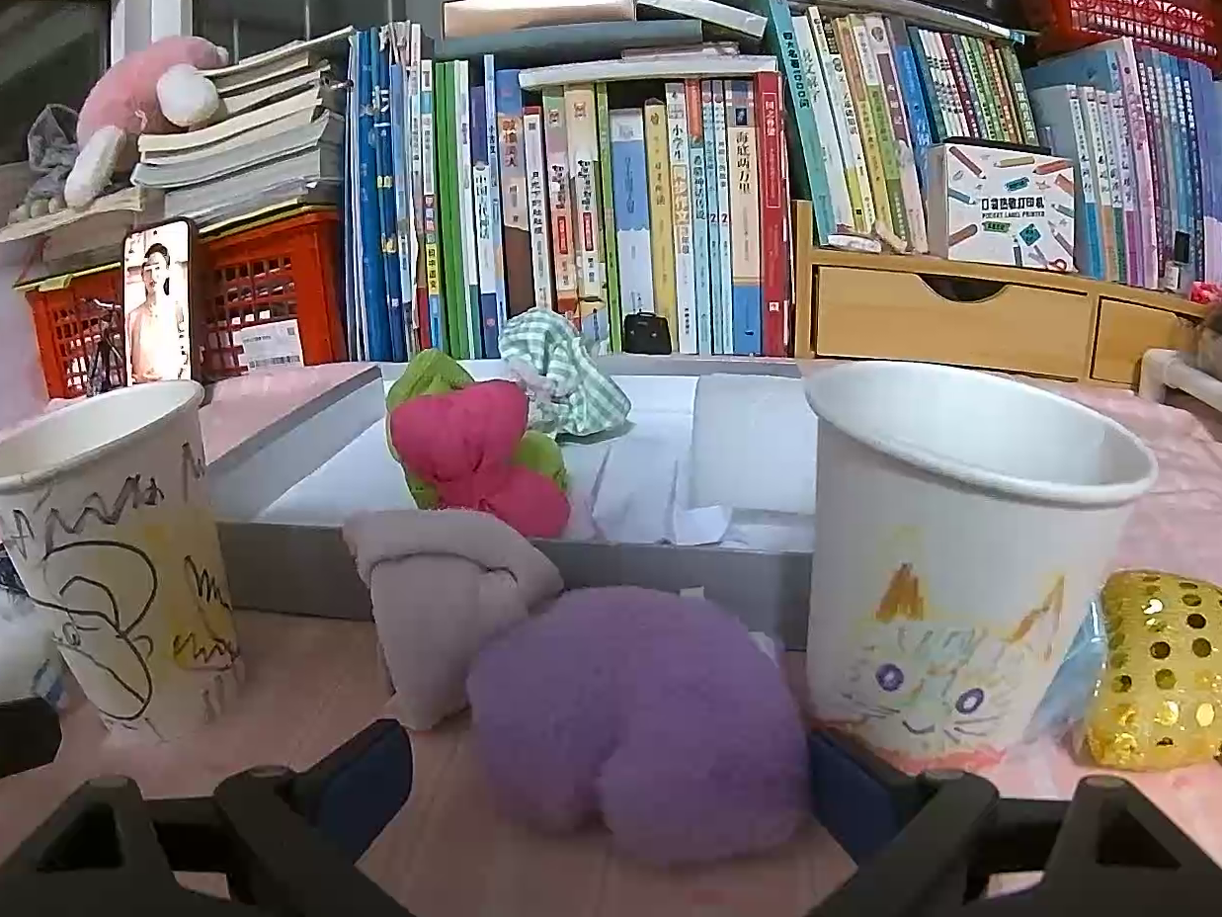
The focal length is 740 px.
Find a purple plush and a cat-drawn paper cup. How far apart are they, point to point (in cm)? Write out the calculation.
Purple plush: at (642, 716), depth ≈ 14.6 cm
Cat-drawn paper cup: at (968, 558), depth ≈ 11.3 cm
Offset across the image ≈ 6.2 cm
Depth offset = 14.6 - 11.3 = 3.3 cm
Straight-line distance = √(offset across the image² + depth offset²) = √(6.2² + 3.3²) = 7.0 cm
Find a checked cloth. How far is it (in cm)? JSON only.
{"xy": [563, 380], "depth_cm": 34.4}
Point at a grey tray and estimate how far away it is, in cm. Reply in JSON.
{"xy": [296, 558], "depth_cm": 21.9}
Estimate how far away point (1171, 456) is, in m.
0.34
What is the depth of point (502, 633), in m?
0.17
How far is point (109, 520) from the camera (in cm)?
14.5
